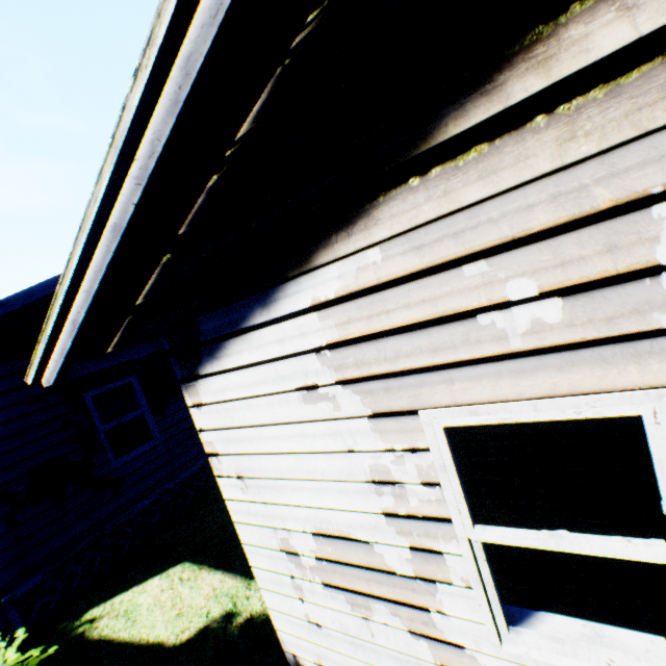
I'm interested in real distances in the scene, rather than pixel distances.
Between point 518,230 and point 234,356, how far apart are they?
1971mm

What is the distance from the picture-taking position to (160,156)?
1.63 m

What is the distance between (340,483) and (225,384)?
1.16m

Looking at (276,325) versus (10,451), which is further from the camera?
(10,451)

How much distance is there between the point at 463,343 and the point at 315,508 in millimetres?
1699

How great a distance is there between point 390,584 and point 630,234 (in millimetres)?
2467

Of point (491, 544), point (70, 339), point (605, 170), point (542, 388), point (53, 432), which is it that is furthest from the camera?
point (53, 432)

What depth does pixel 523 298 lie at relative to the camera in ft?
4.81

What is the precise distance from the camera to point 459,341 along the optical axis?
1.65 metres

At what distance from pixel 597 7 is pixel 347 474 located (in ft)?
8.12

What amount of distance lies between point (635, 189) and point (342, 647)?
3640 mm

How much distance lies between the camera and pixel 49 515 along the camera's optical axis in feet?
18.6

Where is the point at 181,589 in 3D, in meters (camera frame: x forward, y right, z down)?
(5.12, -2.33, 3.95)

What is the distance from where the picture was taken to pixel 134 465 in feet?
22.6

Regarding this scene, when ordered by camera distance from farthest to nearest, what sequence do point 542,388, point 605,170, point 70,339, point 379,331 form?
1. point 70,339
2. point 379,331
3. point 542,388
4. point 605,170

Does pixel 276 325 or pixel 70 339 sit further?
pixel 70 339

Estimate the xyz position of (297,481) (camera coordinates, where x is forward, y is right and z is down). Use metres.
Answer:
(2.51, -0.27, 1.12)

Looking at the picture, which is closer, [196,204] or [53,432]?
[196,204]

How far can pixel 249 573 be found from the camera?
4984 millimetres

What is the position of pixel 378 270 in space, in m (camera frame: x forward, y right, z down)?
(1.77, 0.24, -0.33)

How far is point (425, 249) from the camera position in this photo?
5.32ft

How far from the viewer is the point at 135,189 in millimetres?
1770

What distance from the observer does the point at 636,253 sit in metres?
1.25
